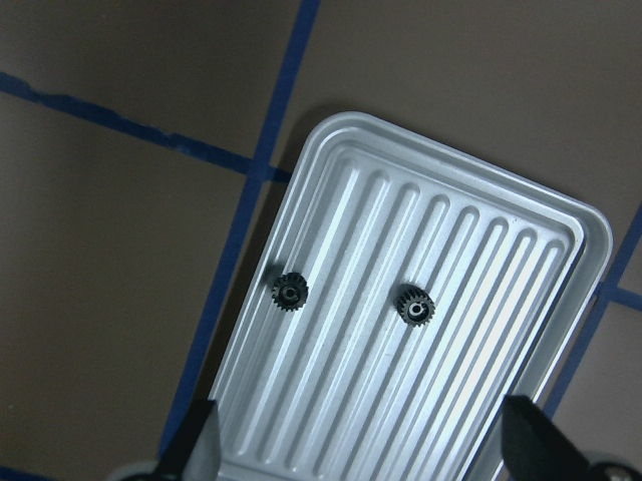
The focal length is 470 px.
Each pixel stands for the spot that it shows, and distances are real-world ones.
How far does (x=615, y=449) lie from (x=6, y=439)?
0.38 metres

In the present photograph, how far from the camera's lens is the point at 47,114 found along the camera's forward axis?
0.24m

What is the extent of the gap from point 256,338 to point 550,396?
0.609ft

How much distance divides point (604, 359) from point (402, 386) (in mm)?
126

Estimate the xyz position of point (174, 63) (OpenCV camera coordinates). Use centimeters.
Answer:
(-7.6, -9.0, 23.6)

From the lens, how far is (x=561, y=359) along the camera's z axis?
0.924 feet

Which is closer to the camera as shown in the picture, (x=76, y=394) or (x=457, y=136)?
(x=457, y=136)

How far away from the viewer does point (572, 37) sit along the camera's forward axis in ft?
0.80

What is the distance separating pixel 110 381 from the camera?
27.1 centimetres

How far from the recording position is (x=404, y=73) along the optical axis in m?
0.24

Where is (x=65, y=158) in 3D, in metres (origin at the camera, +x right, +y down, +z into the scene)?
(-0.135, -0.043, 0.244)

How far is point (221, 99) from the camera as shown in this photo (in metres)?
0.24

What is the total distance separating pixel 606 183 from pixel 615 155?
16 millimetres

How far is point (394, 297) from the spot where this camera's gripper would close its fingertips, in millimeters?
111

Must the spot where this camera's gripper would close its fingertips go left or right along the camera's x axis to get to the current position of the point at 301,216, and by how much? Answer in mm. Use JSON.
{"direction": "left", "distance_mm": 23}

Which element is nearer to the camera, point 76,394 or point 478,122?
point 478,122

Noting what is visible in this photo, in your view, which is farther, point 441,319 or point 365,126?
point 441,319

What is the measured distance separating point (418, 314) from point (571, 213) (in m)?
0.10

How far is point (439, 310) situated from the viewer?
0.879 ft

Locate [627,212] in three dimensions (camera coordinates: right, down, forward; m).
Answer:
(0.173, -0.016, 0.265)

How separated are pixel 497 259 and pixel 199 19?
0.20 meters

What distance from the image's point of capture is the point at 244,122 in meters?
0.24

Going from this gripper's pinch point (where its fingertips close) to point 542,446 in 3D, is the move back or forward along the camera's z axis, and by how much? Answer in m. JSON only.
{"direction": "back", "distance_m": 0.042}

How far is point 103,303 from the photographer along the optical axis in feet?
0.86

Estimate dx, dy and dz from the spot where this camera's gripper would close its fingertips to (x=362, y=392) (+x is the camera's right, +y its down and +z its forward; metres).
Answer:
(0.012, 0.033, 0.118)
